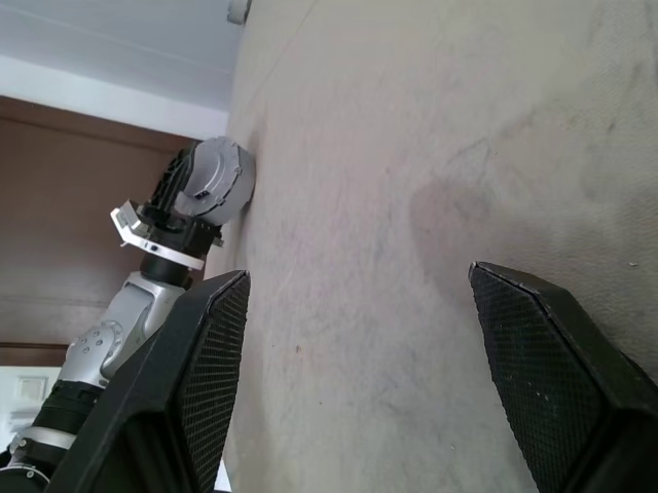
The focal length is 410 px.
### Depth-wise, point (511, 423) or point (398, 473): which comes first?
point (511, 423)

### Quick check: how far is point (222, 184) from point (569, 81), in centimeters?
about 29.6 centimeters

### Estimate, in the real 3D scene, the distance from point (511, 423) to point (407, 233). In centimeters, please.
about 7.6 centimeters

